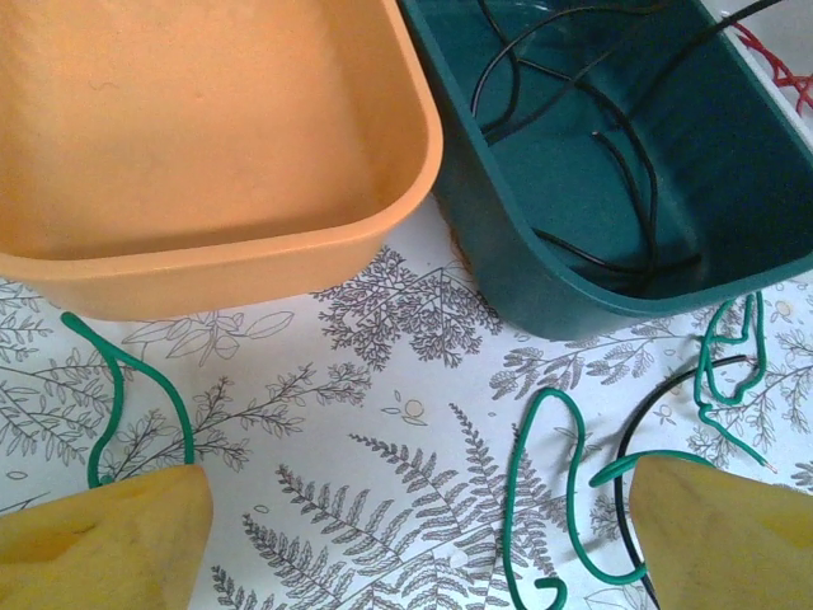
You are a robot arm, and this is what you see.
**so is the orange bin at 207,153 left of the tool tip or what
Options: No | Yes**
Yes

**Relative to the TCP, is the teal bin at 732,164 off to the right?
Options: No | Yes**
Yes

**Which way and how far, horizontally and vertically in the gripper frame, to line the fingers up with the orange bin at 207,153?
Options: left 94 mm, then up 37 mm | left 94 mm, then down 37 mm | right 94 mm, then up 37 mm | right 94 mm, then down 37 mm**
left 94 mm, then up 37 mm

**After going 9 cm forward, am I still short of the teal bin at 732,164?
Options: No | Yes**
Yes

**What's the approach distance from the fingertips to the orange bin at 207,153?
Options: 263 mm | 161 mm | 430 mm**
161 mm

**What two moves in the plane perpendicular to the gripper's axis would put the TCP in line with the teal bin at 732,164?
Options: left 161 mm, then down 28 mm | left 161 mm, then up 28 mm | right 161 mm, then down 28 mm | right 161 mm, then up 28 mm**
right 161 mm, then up 28 mm

